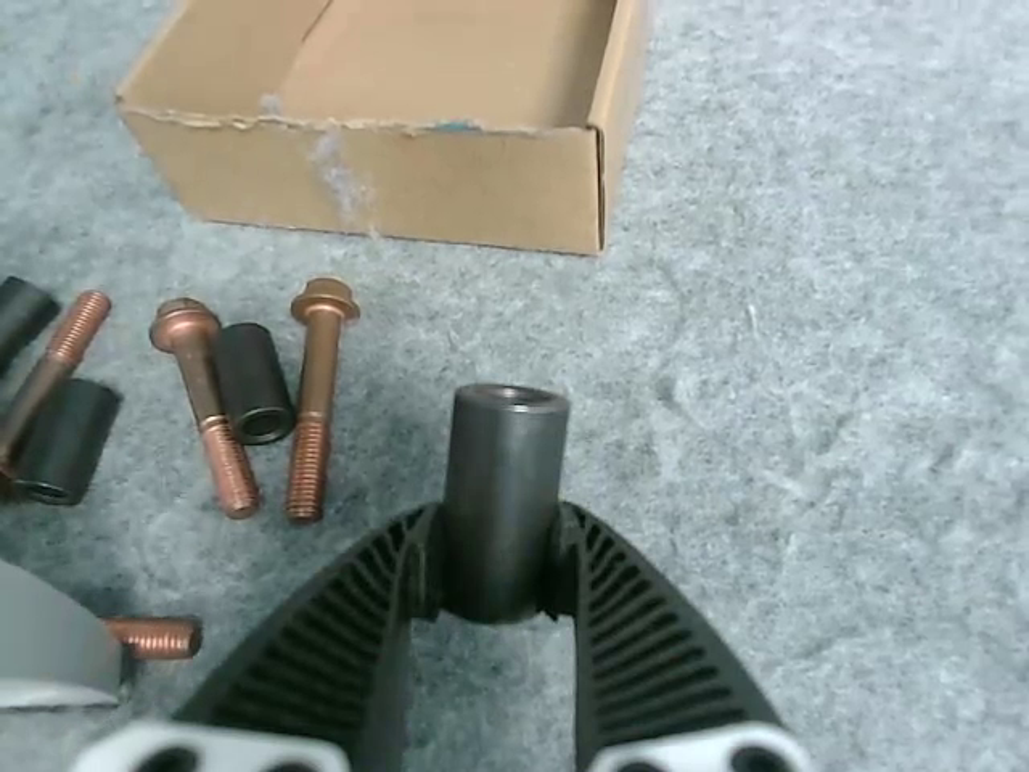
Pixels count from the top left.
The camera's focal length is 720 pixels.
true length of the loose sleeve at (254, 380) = 3.8 centimetres
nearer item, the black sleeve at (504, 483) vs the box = the black sleeve
